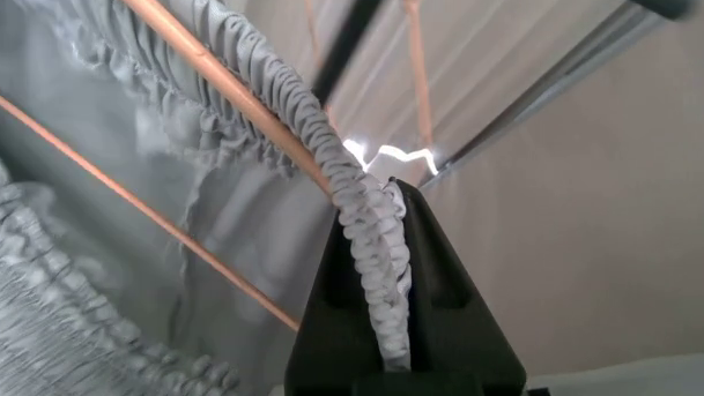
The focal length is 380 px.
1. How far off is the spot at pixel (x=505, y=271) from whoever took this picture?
1.293 m
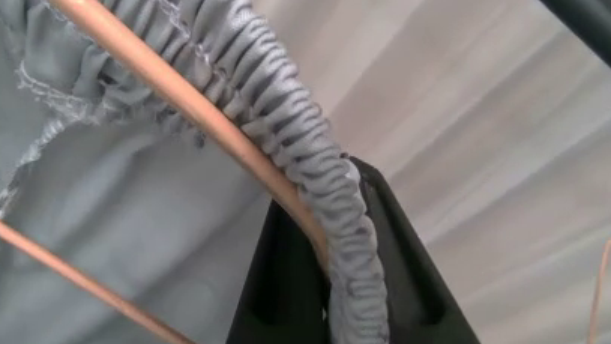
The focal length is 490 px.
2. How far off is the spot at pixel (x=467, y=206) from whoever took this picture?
1.070 m
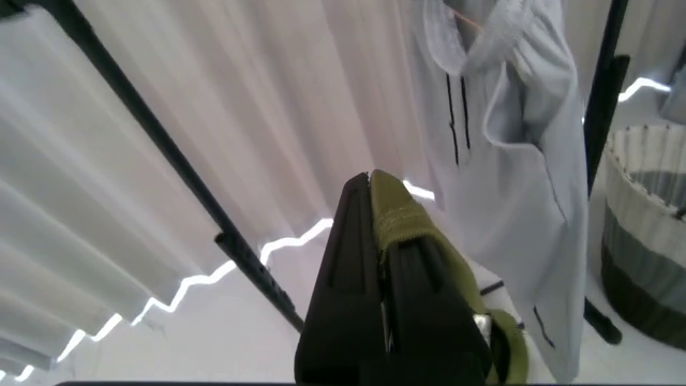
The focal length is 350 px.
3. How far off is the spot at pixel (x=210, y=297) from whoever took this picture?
1.394 m
